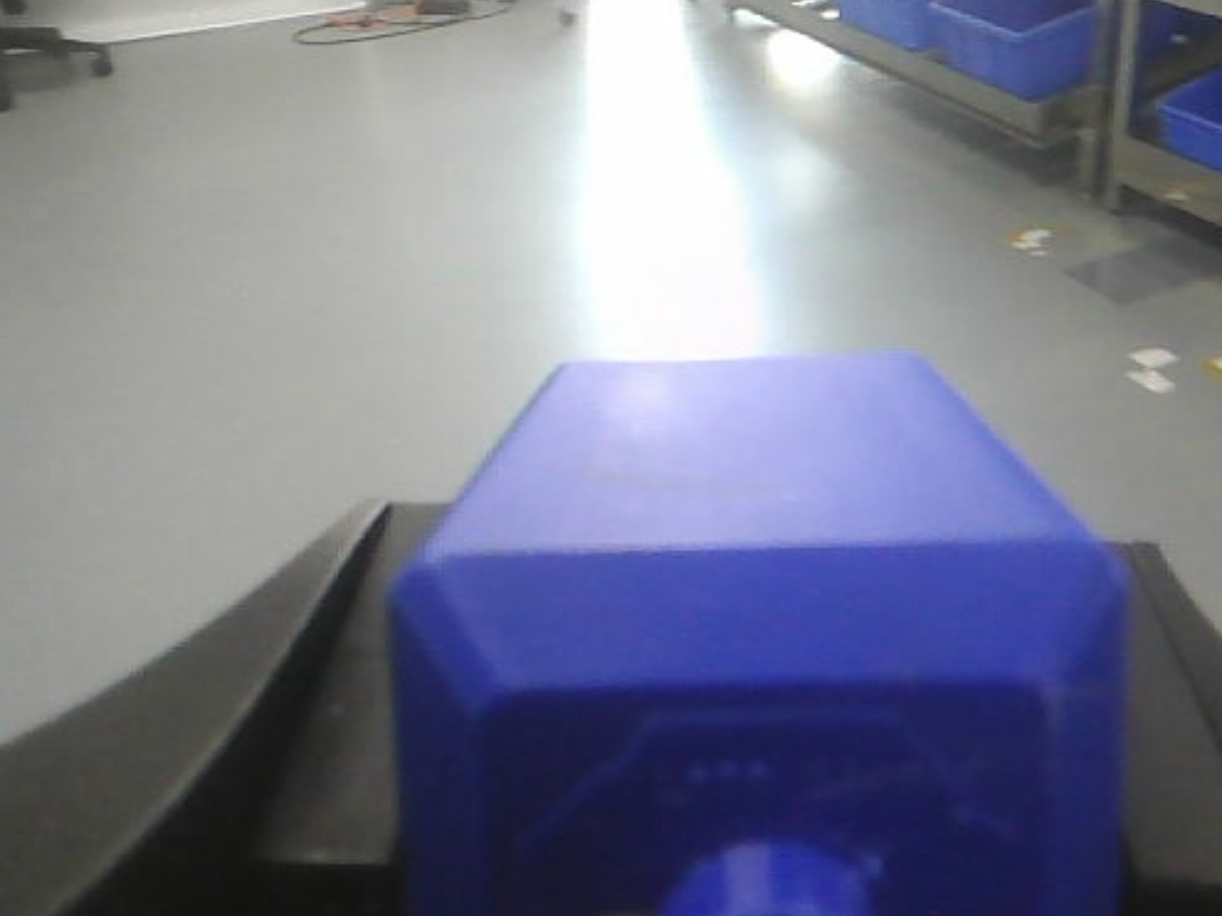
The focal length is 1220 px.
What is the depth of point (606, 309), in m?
2.35
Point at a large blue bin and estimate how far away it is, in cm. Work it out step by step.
Location: (756, 648)
Opposite edges: (396, 672), (1122, 672)
Size in pixels = 1122 − 396 = 726 px
Real size ≈ 4.3 cm
Distance = focal length × real size ÷ size in pixels = 1220 × 4.3 ÷ 726 = 7.2 cm
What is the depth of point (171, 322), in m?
2.37
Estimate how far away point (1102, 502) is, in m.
1.75
